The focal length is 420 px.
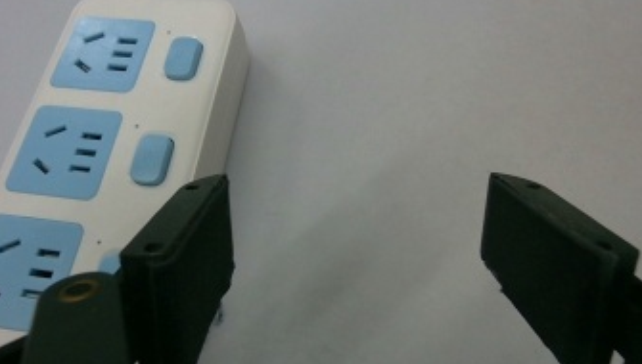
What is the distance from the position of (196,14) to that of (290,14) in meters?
0.051

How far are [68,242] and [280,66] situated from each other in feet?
0.366

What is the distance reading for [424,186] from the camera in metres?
0.166

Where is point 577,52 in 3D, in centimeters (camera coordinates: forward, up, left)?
(18.5, 5.9, -11.7)

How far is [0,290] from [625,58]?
26.0cm

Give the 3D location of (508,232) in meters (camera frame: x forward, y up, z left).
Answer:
(0.088, -0.011, -0.040)

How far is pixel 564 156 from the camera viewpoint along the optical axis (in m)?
0.168

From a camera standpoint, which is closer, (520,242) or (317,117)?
(520,242)

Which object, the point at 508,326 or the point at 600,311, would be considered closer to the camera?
the point at 600,311

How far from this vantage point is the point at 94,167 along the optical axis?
14.4 centimetres

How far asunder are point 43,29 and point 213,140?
0.128m

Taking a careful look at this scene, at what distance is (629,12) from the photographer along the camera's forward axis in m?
0.193

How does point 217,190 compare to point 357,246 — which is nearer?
point 217,190

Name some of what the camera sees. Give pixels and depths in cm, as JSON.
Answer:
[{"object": "strip", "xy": [81, 152], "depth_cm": 14.7}]

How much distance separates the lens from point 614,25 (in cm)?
19.0

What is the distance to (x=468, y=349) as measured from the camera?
14.4cm

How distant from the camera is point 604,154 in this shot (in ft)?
0.550

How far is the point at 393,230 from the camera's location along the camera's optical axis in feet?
0.526
